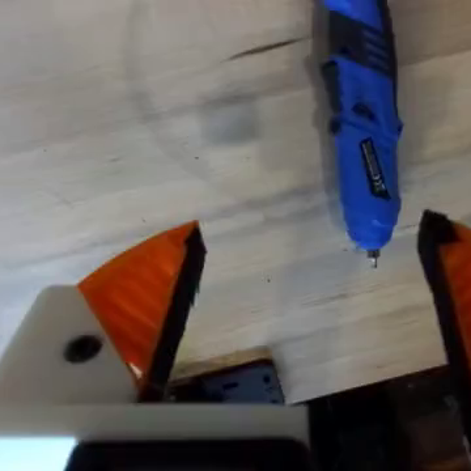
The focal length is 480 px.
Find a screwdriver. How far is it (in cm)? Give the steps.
Position in the image: (361, 124)
Edge pixels: (331, 132), (401, 125)
Apparent size = sqrt((401 - 331)^2 + (132 - 125)^2) = 70 px
Actual size: about 5.2 cm
Depth = focal length * actual size / apparent size = 480 * 5.2 / 70 = 35.7 cm
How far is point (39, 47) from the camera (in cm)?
32.9
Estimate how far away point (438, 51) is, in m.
0.38
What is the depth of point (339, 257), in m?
0.42
